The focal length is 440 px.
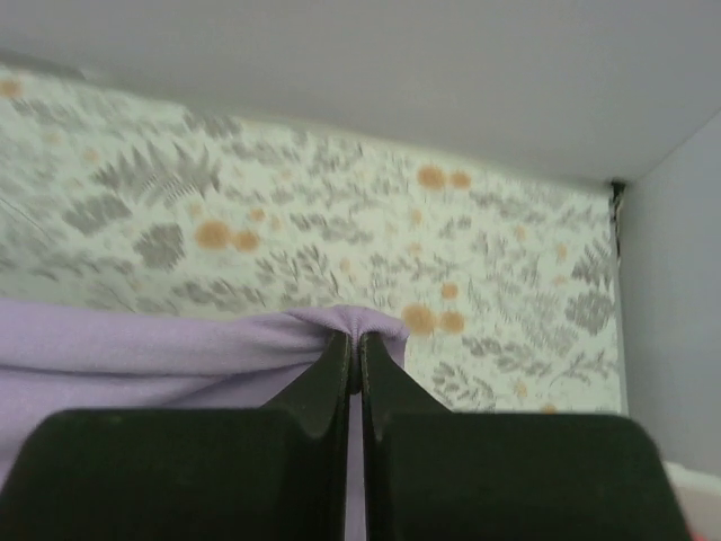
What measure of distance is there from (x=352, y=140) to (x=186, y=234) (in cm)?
25.3

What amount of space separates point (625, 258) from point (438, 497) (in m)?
0.666

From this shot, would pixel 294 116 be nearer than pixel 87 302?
No

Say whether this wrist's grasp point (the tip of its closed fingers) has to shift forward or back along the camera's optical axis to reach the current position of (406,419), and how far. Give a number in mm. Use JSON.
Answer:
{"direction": "back", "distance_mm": 114}

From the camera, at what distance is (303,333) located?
19.7 cm

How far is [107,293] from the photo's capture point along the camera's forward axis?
0.486 meters

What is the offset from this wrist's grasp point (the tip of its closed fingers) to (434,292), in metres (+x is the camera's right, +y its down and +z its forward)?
(0.089, 0.001, 0.382)

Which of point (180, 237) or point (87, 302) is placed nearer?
point (87, 302)

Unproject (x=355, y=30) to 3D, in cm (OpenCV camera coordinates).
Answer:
(-0.6, -27.3, 49.1)

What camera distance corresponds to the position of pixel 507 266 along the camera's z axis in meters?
0.556

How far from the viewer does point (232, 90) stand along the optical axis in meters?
0.601

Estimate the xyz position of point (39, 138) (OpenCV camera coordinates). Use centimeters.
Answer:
(-40.7, -17.4, 55.4)

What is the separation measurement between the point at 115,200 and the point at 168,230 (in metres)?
0.079

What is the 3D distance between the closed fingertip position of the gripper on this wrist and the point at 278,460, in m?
0.112

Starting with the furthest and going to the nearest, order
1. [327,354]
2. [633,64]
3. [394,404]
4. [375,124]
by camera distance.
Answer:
[375,124]
[633,64]
[327,354]
[394,404]

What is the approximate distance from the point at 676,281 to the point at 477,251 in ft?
0.749

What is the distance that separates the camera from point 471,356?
0.504 meters

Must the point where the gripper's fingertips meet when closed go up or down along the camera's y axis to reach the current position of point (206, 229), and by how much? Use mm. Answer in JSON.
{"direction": "up", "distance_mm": 75}

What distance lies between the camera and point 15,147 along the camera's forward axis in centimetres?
54.5

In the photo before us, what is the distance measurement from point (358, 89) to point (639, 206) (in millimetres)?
414

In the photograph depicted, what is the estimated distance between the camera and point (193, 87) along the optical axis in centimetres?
60.4

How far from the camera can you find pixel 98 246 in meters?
0.506

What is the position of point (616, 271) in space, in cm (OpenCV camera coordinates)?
(33.5, -0.6, 57.5)

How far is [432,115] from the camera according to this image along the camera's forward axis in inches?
22.85

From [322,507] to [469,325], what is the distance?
478 millimetres

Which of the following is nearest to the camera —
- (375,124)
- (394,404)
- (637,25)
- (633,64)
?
(394,404)
